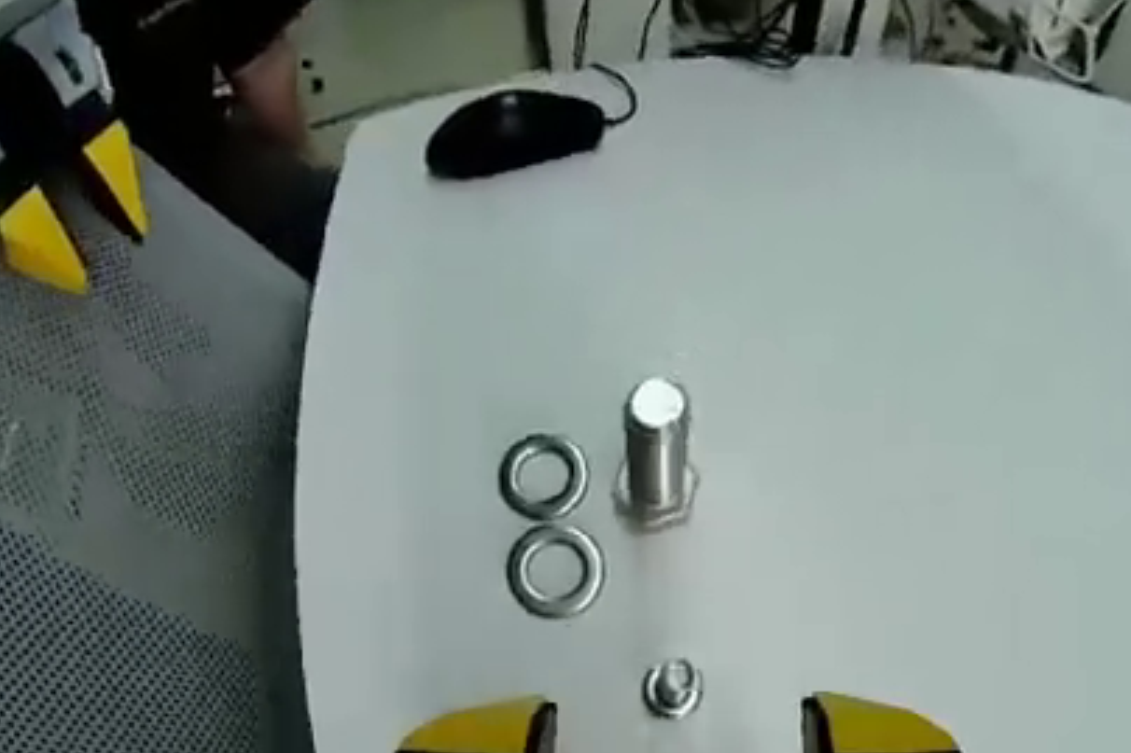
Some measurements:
### Quick check: is the small steel washer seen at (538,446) more than 5 centimeters wide?
Options: No | Yes
No

### Looking through the camera, how would the cylinder seen at (656,418) have to move, left/right, up/down and forward/back, to end up at the small steel washer seen at (538,446)?
Options: right: 4.6 centimeters, down: 0.8 centimeters and forward: 7.1 centimeters | left: 4.6 centimeters, down: 0.8 centimeters and forward: 7.1 centimeters
left: 4.6 centimeters, down: 0.8 centimeters and forward: 7.1 centimeters

